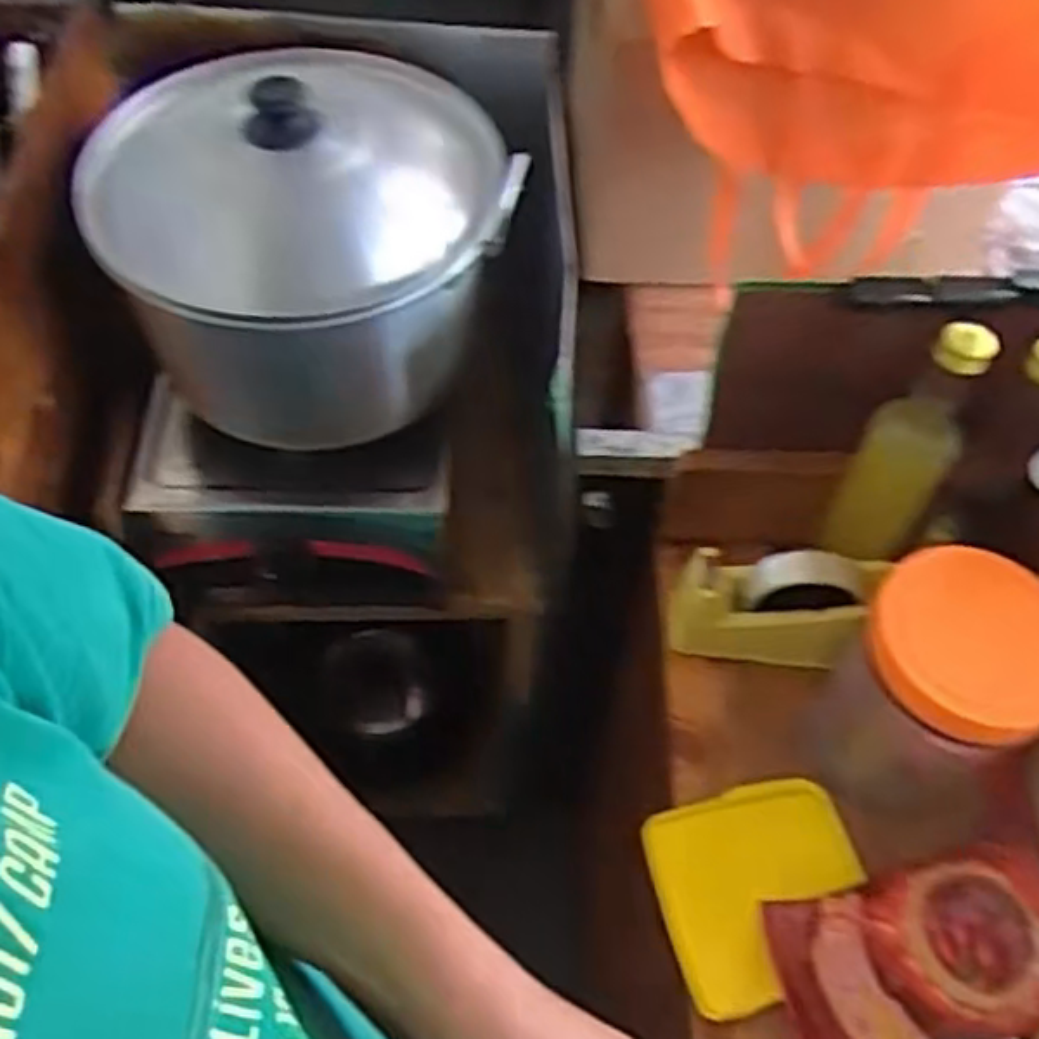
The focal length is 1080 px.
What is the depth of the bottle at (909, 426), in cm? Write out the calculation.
Edge pixels: (976, 322), (856, 560)
Real size ≈ 18.3 cm
Size in the image = √((976 − 856)² + (560 − 322)²) = 267 px
Distance = focal length × real size / size in the image = 1080 × 18.3 / 267 = 74.0 cm
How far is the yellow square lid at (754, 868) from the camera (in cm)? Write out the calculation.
Edge pixels: (712, 797), (781, 1002)
Real size ≈ 14.9 cm
Size in the image = √((781 − 712)² + (1002 − 797)²) = 216 px
Distance = focal length × real size / size in the image = 1080 × 14.9 / 216 = 74.5 cm
